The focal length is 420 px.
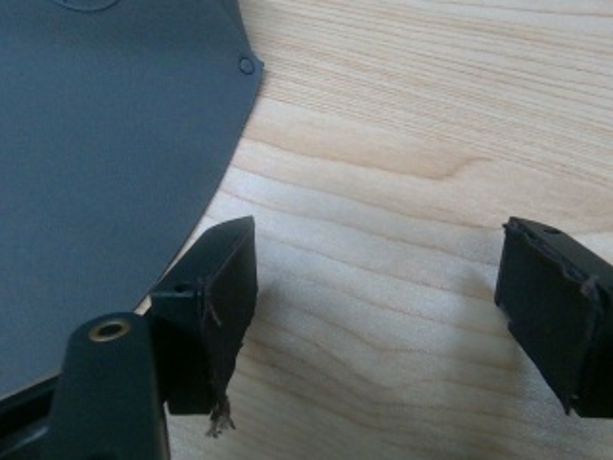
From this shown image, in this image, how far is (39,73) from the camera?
0.401 ft

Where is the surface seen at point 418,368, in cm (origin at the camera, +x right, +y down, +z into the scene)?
(3.3, 4.1, 11.9)

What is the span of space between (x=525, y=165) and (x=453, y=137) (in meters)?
0.03

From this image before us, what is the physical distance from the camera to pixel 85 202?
138 millimetres

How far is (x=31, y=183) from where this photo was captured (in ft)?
0.42

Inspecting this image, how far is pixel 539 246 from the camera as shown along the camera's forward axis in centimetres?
8.1

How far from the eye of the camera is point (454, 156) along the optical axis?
0.466 feet

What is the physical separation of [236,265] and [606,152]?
0.429 ft

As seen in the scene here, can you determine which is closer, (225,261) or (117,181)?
(225,261)

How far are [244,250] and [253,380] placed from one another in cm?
5.5

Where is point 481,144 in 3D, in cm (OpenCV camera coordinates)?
(6.2, -3.0, 14.2)

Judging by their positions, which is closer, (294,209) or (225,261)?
(225,261)

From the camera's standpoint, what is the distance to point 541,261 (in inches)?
3.12

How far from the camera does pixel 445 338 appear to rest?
0.396 feet

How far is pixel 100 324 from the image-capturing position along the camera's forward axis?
0.225 ft

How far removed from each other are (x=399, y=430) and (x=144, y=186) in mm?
113

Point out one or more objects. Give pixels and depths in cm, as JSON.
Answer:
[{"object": "grey cap", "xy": [73, 163], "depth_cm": 13.4}]

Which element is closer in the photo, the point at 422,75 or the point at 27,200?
the point at 27,200
